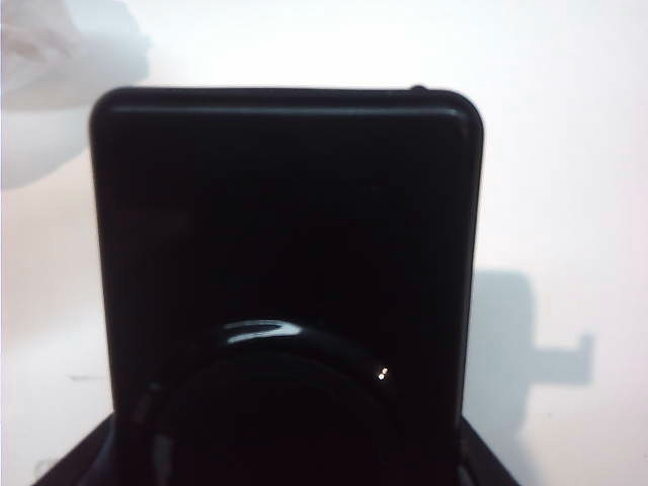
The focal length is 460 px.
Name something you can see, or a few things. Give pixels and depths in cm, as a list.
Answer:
- power bank (284, 263): 8.6 cm

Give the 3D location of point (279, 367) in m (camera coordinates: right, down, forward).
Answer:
(-0.009, 0.023, 0.084)

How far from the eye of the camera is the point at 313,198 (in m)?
0.084

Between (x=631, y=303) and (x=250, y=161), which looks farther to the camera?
(x=631, y=303)

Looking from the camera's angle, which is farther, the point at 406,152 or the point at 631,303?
the point at 631,303

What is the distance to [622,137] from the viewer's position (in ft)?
0.607

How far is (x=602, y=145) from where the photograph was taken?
0.609ft

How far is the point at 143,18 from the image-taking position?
20.3 cm

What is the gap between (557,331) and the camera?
18.8 centimetres

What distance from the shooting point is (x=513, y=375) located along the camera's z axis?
19.0 cm

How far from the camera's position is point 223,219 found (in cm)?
8.5

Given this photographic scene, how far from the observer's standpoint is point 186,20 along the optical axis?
7.92 inches

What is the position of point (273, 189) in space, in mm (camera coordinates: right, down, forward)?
(-10, -9, 84)

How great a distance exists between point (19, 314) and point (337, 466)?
0.619 feet

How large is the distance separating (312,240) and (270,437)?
1.47 inches

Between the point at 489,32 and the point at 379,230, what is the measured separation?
0.145m
